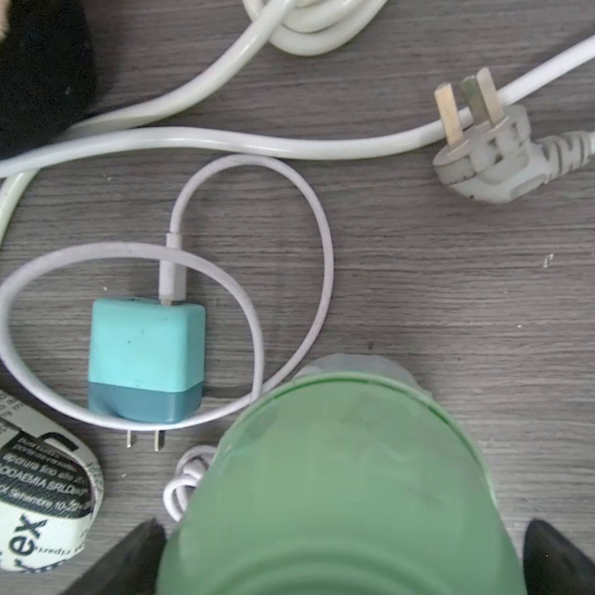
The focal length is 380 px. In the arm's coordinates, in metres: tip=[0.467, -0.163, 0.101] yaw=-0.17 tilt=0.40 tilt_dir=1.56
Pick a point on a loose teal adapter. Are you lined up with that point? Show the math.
Loose teal adapter: at (145, 362)
Going straight down, the gripper lands at: (346, 433)
Error right in the image ~ -0.078 m
Error up in the image ~ 0.034 m
Image right, in the arm's axes = (cos(yaw), sin(yaw)) = (cos(-0.17), sin(-0.17)) = (0.986, -0.169)
Image up, in the arm's axes = (-sin(yaw), cos(yaw)) = (0.169, 0.986)
Move = error right * image right + error up * image up = -0.078 * (0.986, -0.169) + 0.034 * (0.169, 0.986) = (-0.071, 0.047) m
New position = tip + move = (0.467, -0.163) + (-0.071, 0.047) = (0.396, -0.116) m
Distance to move = sqrt((-0.071)**2 + 0.047**2) = 0.085 m
Lined up (within 0.02 m)? 0.085 >= 0.02, so no
